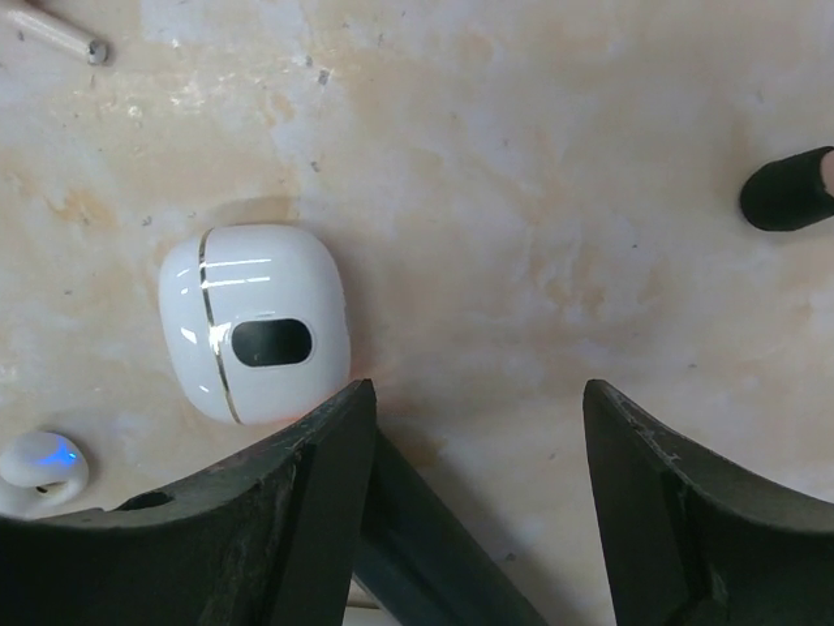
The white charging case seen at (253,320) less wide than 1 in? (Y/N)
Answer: N
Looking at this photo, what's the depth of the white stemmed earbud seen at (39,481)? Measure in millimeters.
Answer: The depth is 158 mm.
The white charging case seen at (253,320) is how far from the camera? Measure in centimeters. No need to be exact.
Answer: About 14 cm.
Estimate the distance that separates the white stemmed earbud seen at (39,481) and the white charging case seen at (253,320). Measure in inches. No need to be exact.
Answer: About 3 in, straight-line.
